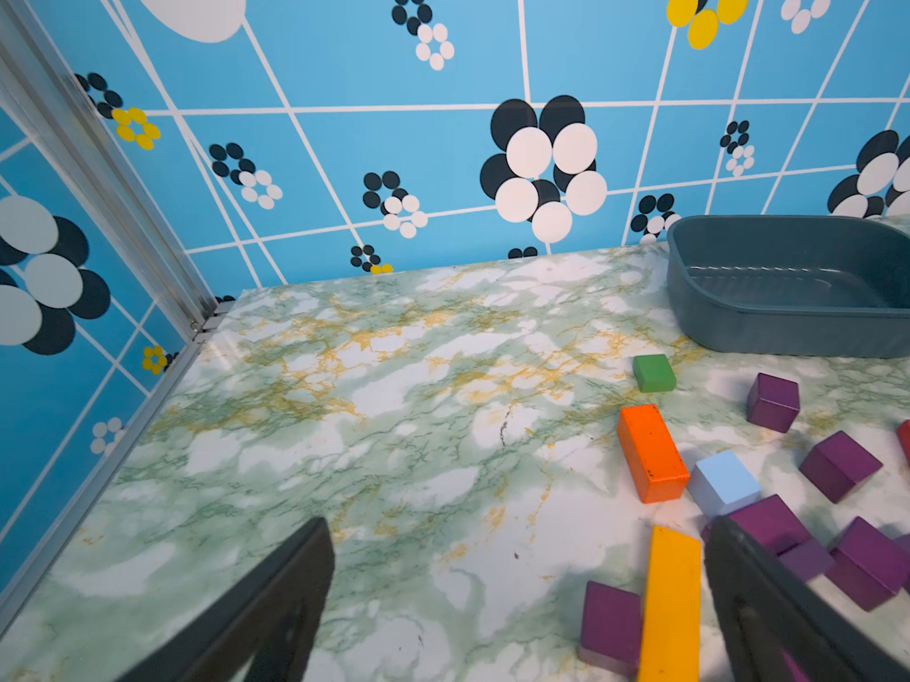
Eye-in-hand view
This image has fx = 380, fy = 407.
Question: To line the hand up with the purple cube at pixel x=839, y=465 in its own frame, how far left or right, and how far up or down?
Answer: 0.225 metres right, 0.114 metres down

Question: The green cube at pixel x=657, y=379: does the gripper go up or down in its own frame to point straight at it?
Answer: down

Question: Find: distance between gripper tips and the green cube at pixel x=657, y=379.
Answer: 0.280 metres

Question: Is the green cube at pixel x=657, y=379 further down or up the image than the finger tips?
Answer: up

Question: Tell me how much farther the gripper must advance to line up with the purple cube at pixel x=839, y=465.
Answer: 0.129 metres

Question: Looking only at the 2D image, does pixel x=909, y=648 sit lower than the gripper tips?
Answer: yes

